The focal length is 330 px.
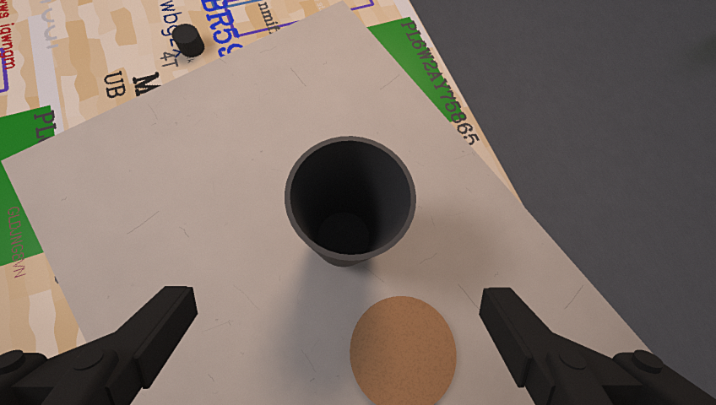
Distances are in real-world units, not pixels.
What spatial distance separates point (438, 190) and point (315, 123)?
135 mm

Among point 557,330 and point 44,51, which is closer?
point 557,330

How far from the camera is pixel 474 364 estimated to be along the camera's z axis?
0.263 m

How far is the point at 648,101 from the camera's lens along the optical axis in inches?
58.73

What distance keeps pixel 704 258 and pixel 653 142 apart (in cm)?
50.8

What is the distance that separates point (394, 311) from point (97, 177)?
28.1 cm

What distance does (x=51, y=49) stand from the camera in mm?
323

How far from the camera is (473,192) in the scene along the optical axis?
12.20 inches

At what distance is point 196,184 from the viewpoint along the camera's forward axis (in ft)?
0.954

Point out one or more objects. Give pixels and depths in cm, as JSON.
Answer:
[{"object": "cup", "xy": [349, 199], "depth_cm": 26.3}, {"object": "coaster", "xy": [403, 353], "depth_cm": 25.7}, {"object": "cap", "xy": [188, 40], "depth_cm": 31.7}]

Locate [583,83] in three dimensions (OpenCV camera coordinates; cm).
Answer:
(102.8, -54.2, 149.4)

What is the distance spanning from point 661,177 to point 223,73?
1751 millimetres

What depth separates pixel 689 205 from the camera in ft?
4.395

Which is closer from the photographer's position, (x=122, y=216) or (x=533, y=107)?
(x=122, y=216)

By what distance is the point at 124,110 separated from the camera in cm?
30.8

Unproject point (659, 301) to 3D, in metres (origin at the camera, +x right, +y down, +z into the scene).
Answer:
(1.107, 0.365, 1.203)

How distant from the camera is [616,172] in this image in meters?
1.361

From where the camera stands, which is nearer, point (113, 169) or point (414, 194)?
point (414, 194)
